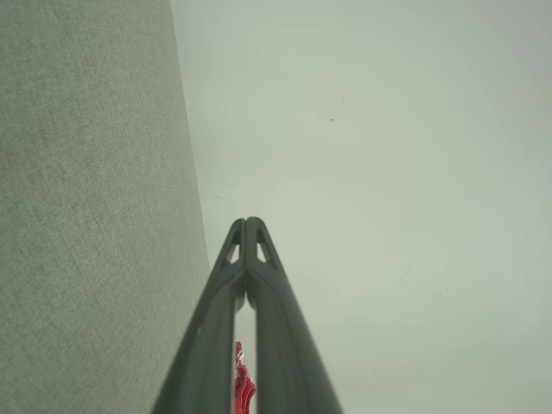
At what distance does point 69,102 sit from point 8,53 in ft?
0.149

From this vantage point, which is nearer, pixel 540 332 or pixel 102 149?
pixel 102 149

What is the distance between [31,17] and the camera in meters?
0.139

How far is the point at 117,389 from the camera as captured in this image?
0.218 metres

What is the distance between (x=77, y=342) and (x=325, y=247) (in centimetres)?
57.1

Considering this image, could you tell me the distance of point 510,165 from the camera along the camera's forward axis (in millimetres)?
600

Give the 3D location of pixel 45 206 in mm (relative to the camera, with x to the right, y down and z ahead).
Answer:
(-137, -1, 149)

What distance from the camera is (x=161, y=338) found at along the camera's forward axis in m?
0.321

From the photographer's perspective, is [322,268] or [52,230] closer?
[52,230]

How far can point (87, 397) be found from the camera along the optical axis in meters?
0.180

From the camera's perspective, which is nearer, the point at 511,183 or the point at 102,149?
the point at 102,149

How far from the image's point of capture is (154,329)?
304 mm

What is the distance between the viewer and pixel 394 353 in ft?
2.668

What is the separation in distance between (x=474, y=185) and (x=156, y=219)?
63.2 cm

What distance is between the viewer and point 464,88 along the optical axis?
546 mm

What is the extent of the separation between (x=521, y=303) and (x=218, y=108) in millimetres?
891

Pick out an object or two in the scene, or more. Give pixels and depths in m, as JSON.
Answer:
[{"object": "pale wall", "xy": [391, 173], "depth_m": 0.656}, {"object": "tabletop", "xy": [18, 230], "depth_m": 0.132}]

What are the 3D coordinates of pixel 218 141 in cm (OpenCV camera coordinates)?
(-12.7, -14.4, 60.5)
